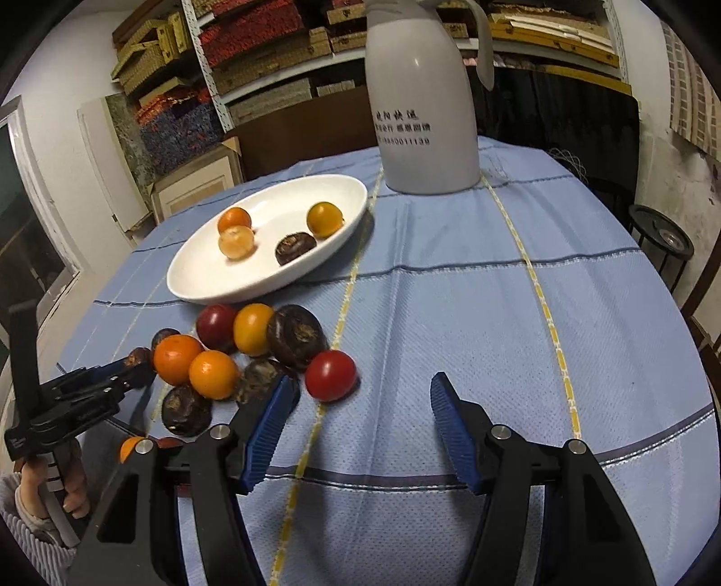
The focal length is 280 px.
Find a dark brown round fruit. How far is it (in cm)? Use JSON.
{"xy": [296, 338], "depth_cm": 17.3}
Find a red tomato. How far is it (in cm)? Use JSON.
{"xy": [331, 375], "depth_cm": 15.1}
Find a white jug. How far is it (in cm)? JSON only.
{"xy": [419, 88], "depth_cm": 23.4}
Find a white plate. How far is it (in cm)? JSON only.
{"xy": [201, 275], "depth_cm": 29.9}
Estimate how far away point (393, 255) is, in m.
0.251
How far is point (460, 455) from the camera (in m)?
0.077
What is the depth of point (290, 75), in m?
0.807
